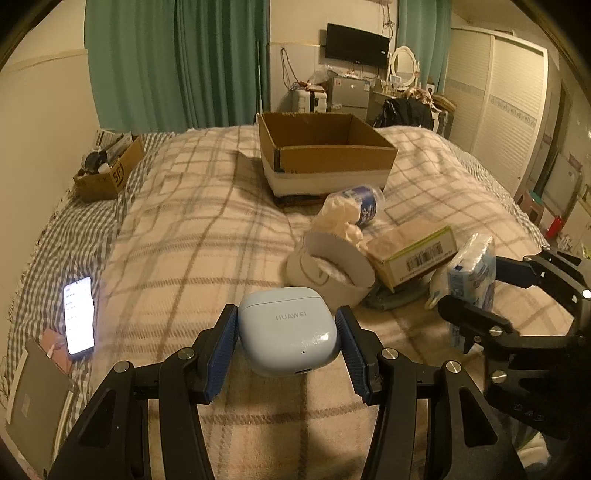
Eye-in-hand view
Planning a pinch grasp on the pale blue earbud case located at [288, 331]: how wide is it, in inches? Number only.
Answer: 1.7
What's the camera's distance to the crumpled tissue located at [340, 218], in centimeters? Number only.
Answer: 27.3
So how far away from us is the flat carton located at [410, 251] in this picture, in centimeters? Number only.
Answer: 16.2
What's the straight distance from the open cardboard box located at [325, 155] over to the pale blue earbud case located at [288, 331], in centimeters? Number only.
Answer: 28.3
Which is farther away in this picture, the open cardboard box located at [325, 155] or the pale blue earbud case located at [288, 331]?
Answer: open cardboard box
